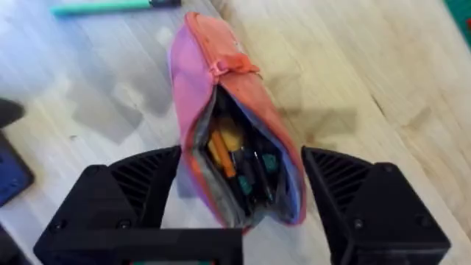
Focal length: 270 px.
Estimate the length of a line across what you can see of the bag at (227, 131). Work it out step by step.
Real size ≈ 20.1 cm
Edges: (180, 29), (266, 213)
Size in pixels = √((266 - 180)² + (213 - 29)²) = 203 px
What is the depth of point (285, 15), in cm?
29.9
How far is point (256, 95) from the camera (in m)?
0.22
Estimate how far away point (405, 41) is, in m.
0.30
